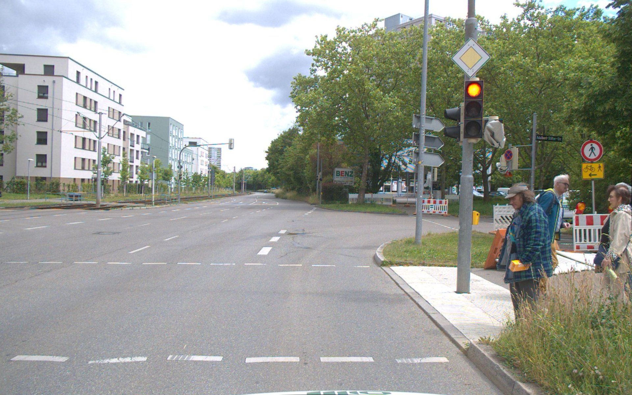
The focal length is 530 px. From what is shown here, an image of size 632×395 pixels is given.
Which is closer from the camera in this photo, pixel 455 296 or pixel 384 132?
pixel 455 296

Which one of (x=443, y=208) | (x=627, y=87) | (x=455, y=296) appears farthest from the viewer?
(x=443, y=208)

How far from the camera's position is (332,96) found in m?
43.4

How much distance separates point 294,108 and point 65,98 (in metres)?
43.1

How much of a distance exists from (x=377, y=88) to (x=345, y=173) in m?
11.9

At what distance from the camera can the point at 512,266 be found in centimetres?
577

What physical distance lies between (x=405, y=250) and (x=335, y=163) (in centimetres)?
4698

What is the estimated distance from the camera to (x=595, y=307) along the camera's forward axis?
4.42 metres

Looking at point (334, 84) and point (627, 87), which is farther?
point (334, 84)

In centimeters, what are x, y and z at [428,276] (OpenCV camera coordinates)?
(194, 142, 964)

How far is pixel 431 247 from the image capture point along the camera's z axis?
1323 centimetres

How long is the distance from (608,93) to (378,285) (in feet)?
37.3

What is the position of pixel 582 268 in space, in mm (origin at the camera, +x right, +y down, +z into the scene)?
(2248, 606, 4580)

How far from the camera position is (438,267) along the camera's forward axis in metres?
10.8

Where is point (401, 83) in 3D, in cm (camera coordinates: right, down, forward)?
(654, -858, 4321)

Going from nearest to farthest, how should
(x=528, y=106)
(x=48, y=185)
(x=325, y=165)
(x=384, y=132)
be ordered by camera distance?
1. (x=528, y=106)
2. (x=384, y=132)
3. (x=325, y=165)
4. (x=48, y=185)

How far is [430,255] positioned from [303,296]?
4.79 meters

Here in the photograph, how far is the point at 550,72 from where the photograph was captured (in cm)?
3040

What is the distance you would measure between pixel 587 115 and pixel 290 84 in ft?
99.5

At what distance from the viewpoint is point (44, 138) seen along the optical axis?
70.4 m

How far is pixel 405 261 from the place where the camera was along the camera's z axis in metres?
11.1

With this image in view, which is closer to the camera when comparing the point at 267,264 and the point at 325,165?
the point at 267,264

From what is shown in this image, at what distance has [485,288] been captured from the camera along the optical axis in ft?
27.8
